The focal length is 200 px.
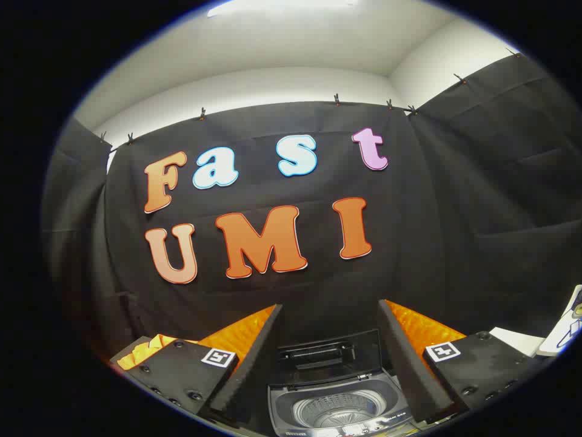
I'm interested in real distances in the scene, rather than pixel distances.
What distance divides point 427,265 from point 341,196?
690mm

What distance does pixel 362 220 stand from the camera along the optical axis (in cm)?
91.5

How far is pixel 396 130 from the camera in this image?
101.3 centimetres

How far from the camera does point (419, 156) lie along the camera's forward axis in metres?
0.992

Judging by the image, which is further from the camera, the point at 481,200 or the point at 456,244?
the point at 456,244

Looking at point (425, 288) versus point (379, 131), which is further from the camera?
point (379, 131)

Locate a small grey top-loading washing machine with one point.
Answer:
(336, 407)

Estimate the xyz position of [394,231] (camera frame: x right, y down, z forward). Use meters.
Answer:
(0.533, 0.078, 0.914)

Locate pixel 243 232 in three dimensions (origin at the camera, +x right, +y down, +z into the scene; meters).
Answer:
(-0.220, 0.070, 0.878)

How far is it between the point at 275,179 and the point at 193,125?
2.275ft

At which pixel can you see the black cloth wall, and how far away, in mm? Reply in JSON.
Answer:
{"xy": [458, 230], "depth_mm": 787}

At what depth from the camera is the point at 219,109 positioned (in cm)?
98.8

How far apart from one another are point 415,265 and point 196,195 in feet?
4.055

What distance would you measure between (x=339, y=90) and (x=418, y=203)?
42.33 inches

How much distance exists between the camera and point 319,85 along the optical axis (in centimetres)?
109.1

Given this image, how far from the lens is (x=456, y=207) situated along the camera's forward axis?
0.799 meters

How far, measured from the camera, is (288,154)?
93.9 cm

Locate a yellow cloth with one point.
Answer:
(145, 351)

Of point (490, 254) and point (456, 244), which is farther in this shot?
point (456, 244)

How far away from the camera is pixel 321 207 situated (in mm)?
910
